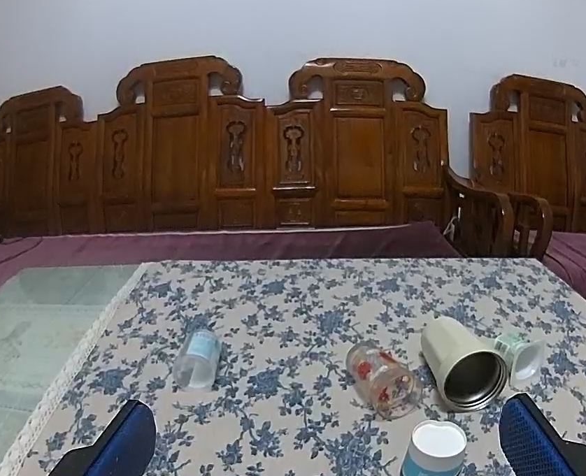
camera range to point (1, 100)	1.65 meters
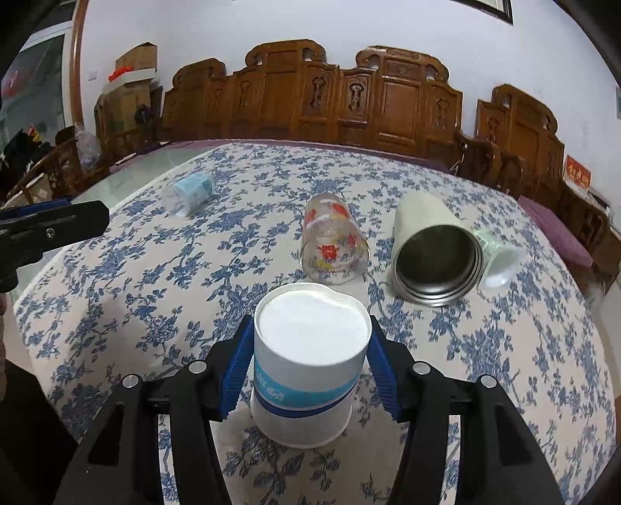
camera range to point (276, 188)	0.41 meters
